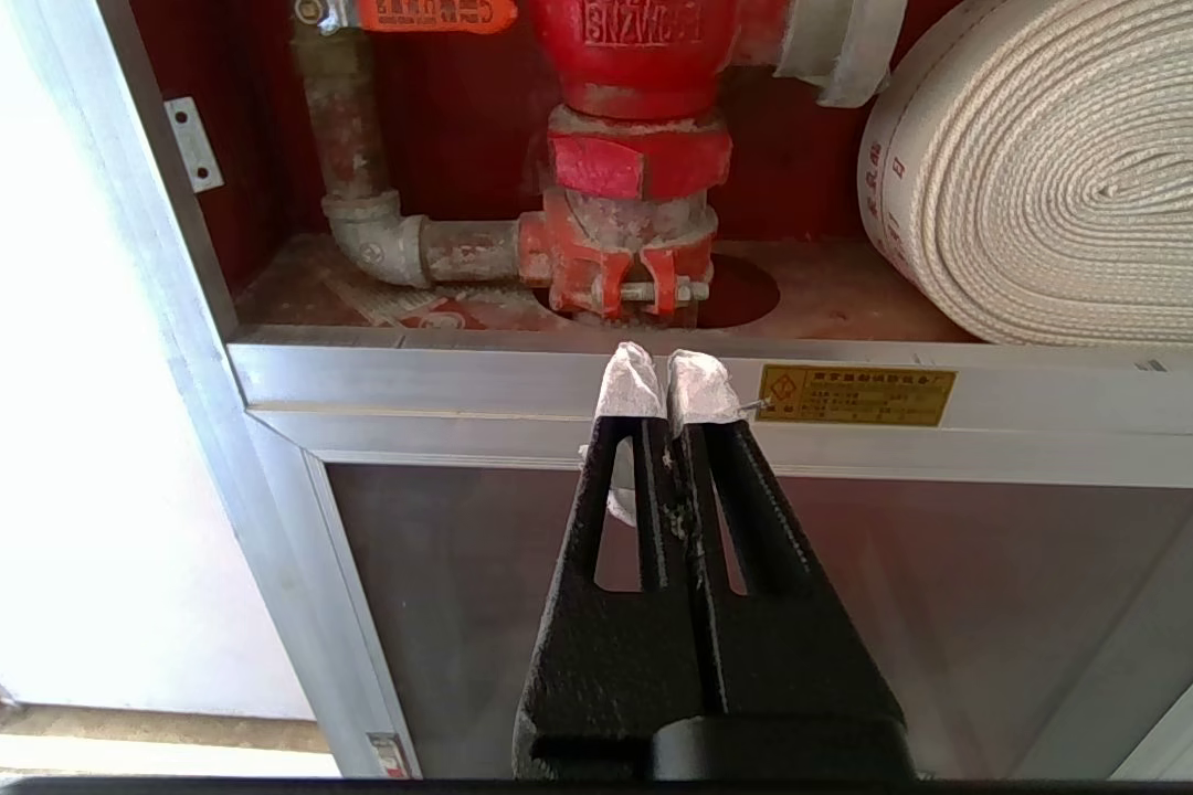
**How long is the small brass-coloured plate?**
The longest measurement of the small brass-coloured plate is around 0.092 meters.

